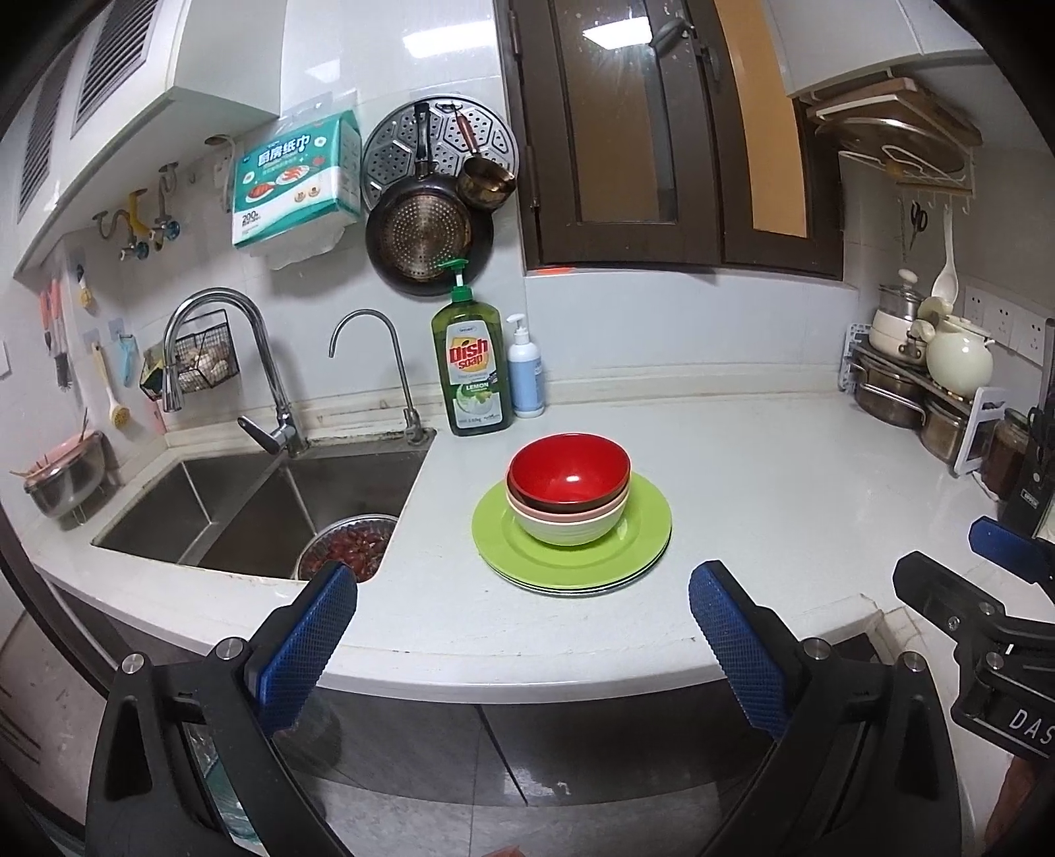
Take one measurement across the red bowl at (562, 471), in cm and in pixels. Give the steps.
Actual size ≈ 12.3 cm
Edges: (508, 472), (630, 472)
Apparent size = 630 − 508 = 122 px
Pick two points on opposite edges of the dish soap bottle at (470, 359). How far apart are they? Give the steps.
Actual size ≈ 29.3 cm
Edges: (458, 259), (480, 434)
Apparent size = √((480 − 458)² + (434 − 259)²) = 176 px
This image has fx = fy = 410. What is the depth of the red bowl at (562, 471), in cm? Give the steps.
Distance = focal length × actual size ÷ apparent size = 410 × 12.3 ÷ 122 = 41.3 cm
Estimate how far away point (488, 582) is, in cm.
39.4
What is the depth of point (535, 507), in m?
0.374
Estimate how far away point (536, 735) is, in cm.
37.7
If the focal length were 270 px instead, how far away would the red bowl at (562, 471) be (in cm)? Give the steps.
Distance = focal length × actual size ÷ apparent size = 270 × 12.3 ÷ 122 = 27.2 cm
